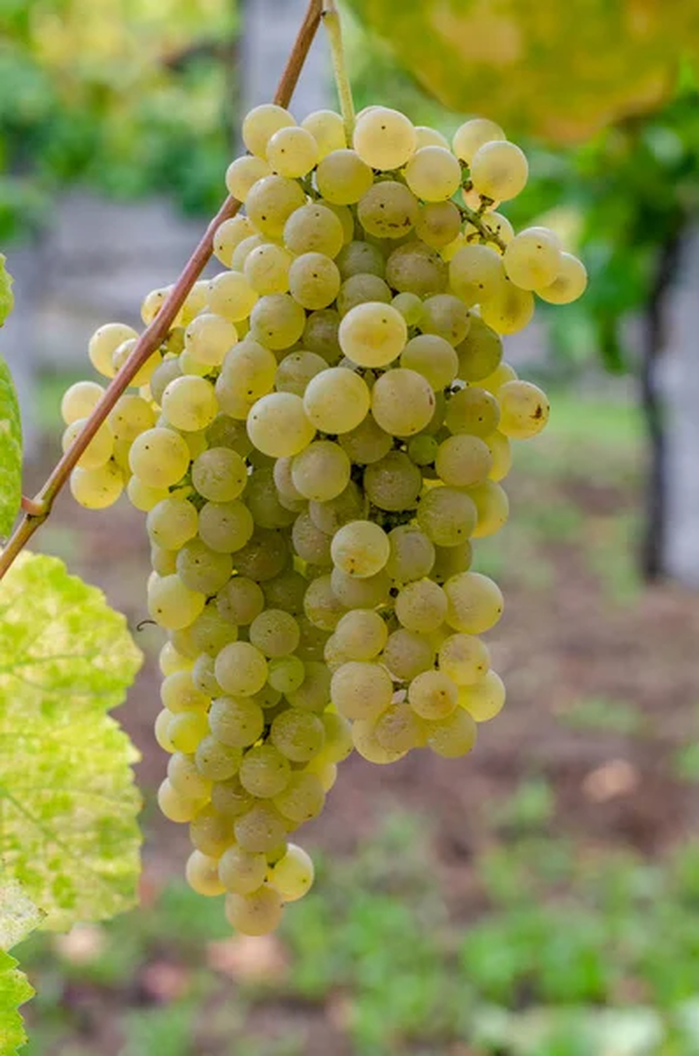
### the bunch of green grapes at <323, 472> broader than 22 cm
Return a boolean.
False

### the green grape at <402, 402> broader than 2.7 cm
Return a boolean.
False

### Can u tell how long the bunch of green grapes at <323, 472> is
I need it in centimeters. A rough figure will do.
The longest measurement of the bunch of green grapes at <323, 472> is around 19 cm.

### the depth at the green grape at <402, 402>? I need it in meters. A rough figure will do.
The distance between the lens and the green grape at <402, 402> is 0.40 m.

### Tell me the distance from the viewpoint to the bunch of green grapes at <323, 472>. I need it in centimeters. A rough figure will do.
Seen from the camera, the bunch of green grapes at <323, 472> lies at a depth of 41 cm.

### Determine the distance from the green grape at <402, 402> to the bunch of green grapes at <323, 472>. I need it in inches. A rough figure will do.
The segment joining the green grape at <402, 402> and the bunch of green grapes at <323, 472> has a length of 1 in.

